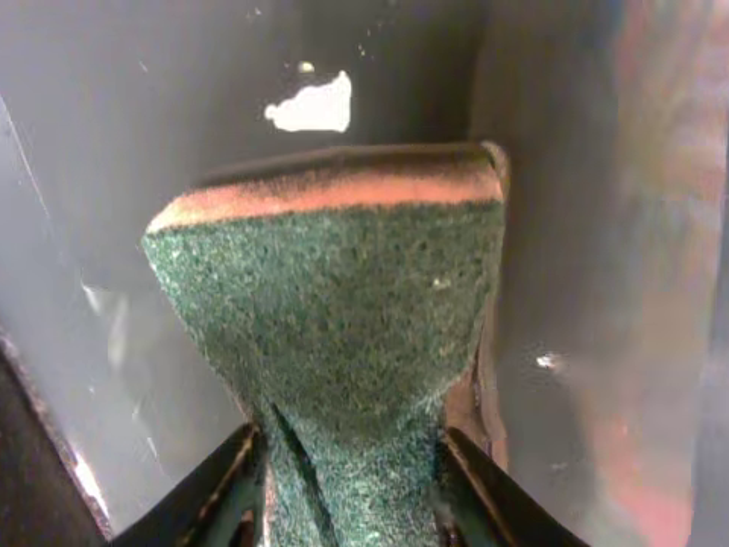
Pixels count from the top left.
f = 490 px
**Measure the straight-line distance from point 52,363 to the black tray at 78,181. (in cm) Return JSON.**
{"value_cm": 4.6}

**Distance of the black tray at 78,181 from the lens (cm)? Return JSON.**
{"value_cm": 9.4}

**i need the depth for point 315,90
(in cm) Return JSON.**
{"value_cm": 8.6}

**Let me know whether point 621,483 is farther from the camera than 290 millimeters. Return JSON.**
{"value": false}

